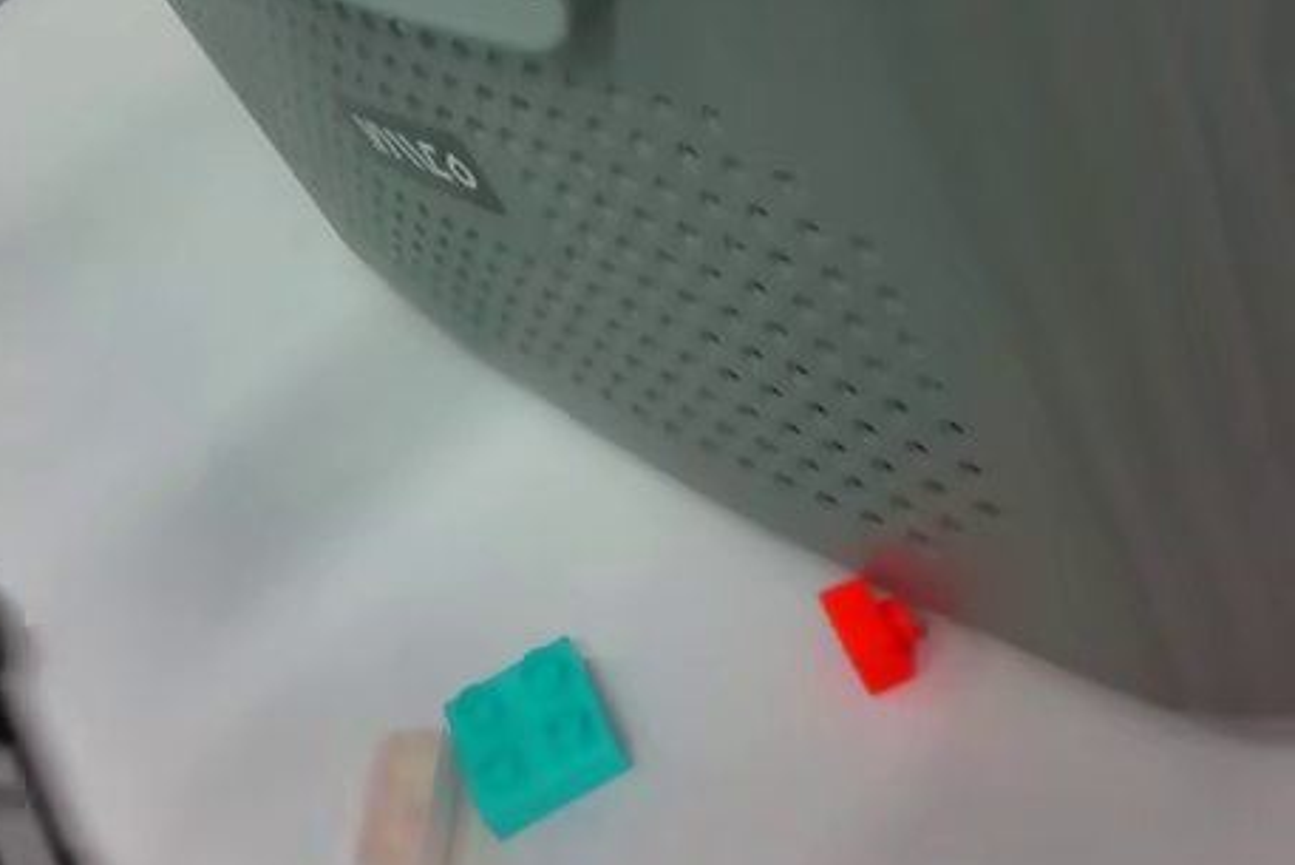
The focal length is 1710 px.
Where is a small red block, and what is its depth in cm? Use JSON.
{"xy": [877, 628], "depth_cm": 33.0}
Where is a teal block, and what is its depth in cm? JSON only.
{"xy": [536, 741], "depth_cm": 35.4}
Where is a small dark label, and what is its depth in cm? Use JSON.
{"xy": [417, 148], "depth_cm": 35.1}
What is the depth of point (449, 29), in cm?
27.0
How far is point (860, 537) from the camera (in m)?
0.323
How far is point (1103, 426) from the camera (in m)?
0.240
